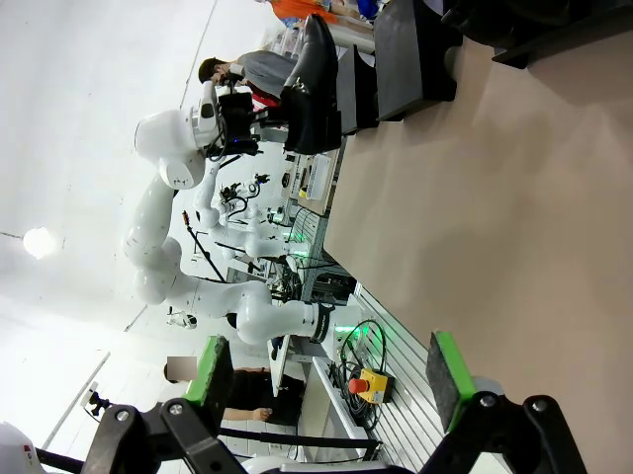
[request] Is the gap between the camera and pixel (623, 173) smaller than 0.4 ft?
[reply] no
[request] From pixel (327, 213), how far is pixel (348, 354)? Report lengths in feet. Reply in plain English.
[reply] I'd say 3.8 ft.
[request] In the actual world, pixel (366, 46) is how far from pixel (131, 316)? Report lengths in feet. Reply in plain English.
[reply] They're about 14.5 ft apart.
